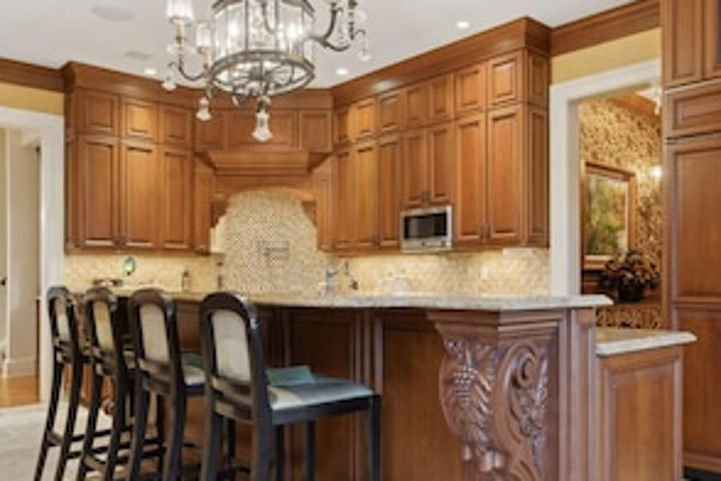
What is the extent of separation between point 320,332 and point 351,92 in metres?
4.35

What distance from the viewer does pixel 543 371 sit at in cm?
190

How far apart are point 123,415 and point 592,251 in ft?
15.1

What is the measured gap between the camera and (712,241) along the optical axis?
11.1 feet

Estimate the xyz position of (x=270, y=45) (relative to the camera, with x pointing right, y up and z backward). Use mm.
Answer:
(-400, 921, -3330)

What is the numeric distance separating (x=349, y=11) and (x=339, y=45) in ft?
1.05

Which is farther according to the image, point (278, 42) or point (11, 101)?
point (11, 101)

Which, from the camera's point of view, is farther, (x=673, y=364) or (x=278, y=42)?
(x=278, y=42)

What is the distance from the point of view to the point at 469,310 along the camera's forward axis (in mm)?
1829

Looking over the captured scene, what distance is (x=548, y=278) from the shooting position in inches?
204

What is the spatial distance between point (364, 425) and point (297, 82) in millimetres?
2021

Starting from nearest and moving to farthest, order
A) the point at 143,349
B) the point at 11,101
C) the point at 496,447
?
1. the point at 496,447
2. the point at 143,349
3. the point at 11,101

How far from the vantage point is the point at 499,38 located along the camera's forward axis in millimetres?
5208

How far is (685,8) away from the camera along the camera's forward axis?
140 inches

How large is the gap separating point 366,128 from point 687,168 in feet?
11.6

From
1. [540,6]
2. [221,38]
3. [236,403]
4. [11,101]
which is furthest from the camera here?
[11,101]

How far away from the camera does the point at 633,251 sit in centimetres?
683

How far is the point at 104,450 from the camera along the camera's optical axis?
375cm

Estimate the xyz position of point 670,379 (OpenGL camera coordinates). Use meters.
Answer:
(1.12, -0.50, -2.35)

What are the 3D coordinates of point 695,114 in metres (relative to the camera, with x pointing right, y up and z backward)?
(1.79, 0.67, -3.47)

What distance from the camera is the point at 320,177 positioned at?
6995mm

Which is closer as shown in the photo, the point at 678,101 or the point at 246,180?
the point at 678,101

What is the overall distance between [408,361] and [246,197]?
5236mm
